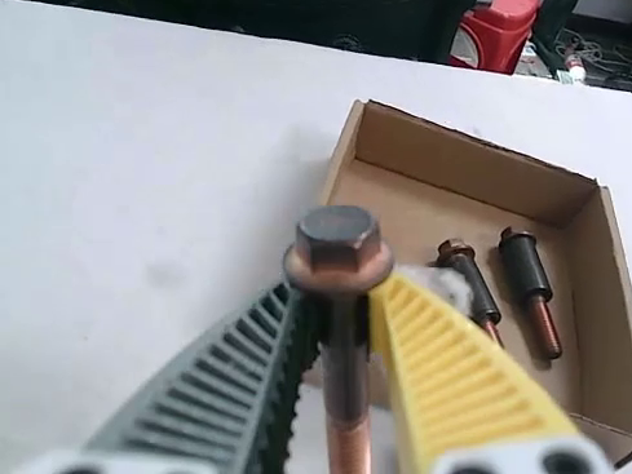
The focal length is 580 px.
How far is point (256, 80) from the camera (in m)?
0.40
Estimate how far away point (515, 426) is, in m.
0.08
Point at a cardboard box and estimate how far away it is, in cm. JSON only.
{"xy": [434, 184], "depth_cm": 36.1}
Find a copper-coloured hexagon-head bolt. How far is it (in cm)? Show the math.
Location: (526, 277)
Edges: (511, 227), (552, 358)
Size in pixels = sqrt((552 - 511)**2 + (358 - 227)**2) = 137 px
True size ~ 7.2 cm
Depth = focal length * true size / size in pixels = 580 * 7.2 / 137 = 30.5 cm
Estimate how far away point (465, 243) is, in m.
0.31
